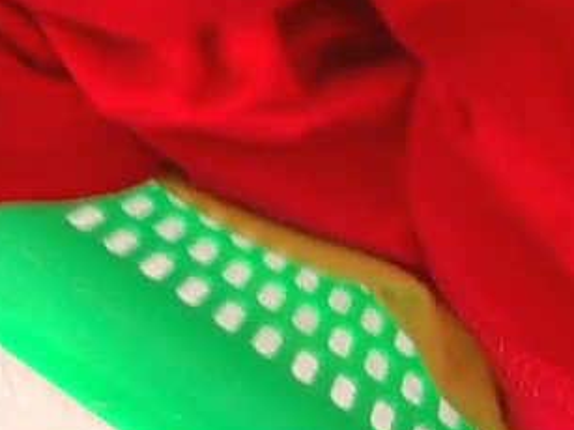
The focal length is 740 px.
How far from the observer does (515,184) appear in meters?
0.11

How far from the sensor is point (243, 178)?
0.13 meters

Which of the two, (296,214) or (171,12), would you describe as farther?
(296,214)

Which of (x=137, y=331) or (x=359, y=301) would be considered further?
(x=359, y=301)

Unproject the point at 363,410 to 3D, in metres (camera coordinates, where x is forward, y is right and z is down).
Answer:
(0.121, 0.012, 0.031)

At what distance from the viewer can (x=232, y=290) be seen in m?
0.13

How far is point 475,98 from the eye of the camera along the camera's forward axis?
0.12 m

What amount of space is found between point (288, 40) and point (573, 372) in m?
0.07

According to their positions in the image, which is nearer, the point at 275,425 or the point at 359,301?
the point at 275,425

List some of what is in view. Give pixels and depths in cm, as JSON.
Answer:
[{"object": "perforated basket wall", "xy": [249, 363], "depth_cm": 11.8}]

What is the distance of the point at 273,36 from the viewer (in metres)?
0.11

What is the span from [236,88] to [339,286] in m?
0.05

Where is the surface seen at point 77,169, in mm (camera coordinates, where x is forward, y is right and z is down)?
(123, -35, -8)

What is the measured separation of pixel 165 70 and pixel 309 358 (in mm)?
53

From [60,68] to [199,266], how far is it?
0.04m

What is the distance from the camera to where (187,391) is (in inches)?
4.43

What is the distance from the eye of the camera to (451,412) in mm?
128

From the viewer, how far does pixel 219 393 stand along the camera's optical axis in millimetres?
114
